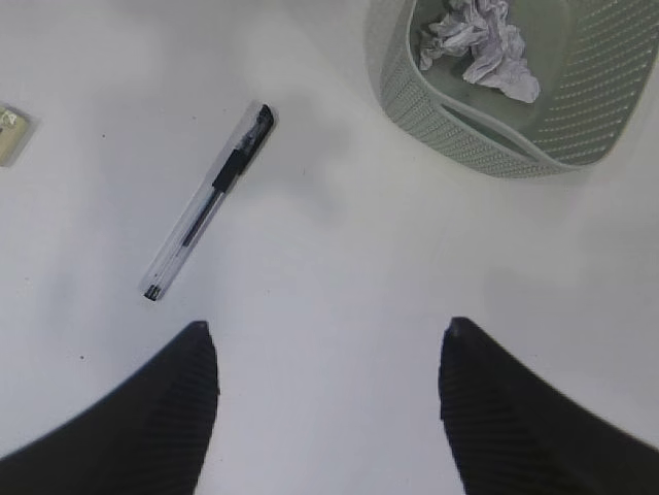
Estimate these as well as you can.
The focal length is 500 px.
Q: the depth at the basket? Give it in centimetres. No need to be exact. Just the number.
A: 31
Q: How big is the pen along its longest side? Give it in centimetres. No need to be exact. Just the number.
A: 15
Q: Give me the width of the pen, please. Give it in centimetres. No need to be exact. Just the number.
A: 2
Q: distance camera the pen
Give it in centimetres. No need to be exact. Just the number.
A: 34
